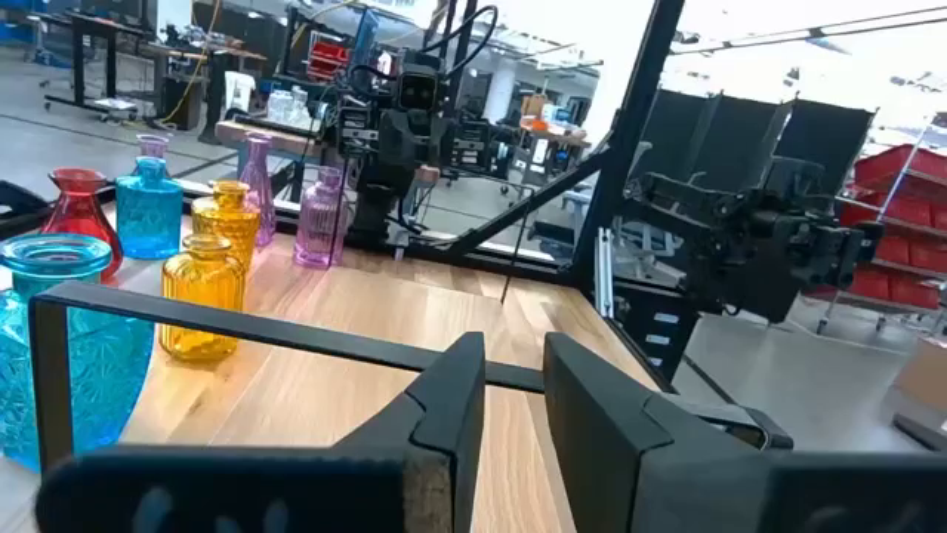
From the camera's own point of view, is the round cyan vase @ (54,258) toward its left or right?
left
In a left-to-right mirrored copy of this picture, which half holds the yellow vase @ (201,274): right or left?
right
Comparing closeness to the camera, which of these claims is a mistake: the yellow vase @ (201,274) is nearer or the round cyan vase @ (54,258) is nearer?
the yellow vase is nearer
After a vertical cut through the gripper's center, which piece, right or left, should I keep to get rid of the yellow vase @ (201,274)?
right
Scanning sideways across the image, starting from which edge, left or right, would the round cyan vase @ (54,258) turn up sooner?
left
